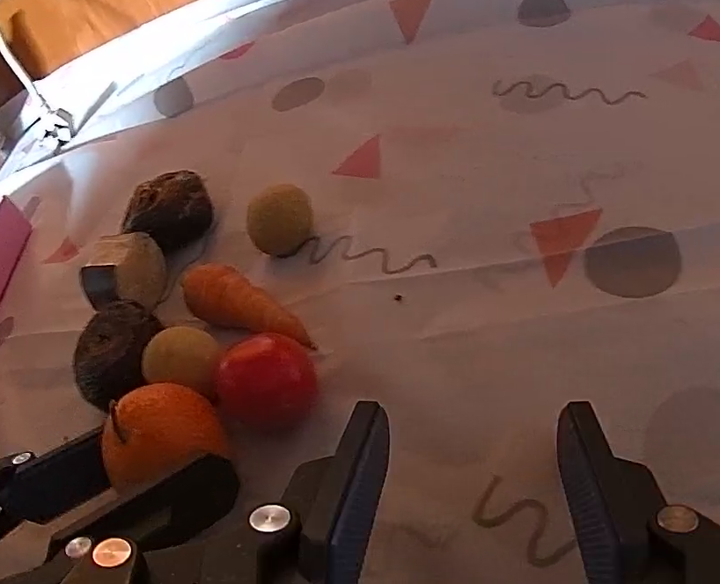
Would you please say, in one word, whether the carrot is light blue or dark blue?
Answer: Orange
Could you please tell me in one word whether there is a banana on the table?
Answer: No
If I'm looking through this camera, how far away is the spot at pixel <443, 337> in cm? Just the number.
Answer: 15.8
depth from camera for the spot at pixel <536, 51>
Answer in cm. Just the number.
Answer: 23.7
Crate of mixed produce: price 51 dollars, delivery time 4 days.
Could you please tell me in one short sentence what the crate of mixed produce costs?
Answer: The crate of mixed produce costs 51 dollars.
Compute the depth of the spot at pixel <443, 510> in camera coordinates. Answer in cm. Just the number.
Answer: 12.6
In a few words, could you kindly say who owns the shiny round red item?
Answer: Sorry, I can't tell.
